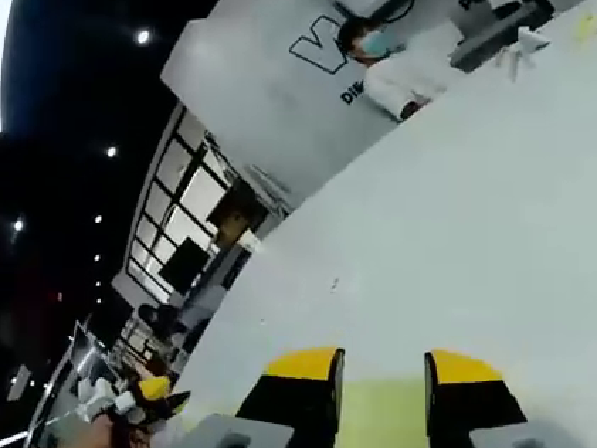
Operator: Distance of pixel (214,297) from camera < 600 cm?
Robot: yes
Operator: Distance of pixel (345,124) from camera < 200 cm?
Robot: no
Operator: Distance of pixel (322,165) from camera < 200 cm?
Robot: no
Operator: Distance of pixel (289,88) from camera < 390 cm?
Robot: yes
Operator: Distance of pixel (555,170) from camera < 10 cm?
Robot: no
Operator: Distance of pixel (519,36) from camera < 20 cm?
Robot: no
